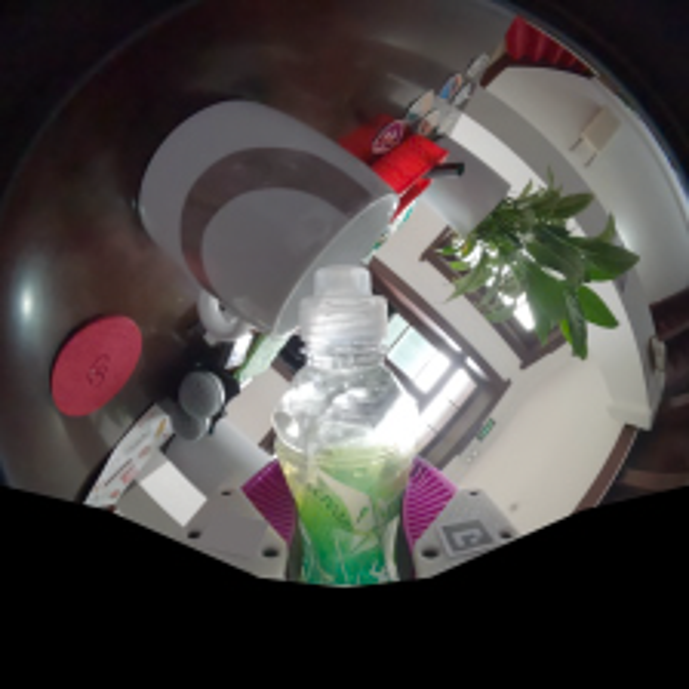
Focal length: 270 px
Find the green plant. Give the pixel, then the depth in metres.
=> <549, 256>, 0.3 m
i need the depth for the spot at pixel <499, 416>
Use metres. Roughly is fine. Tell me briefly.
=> 3.3 m, roughly.
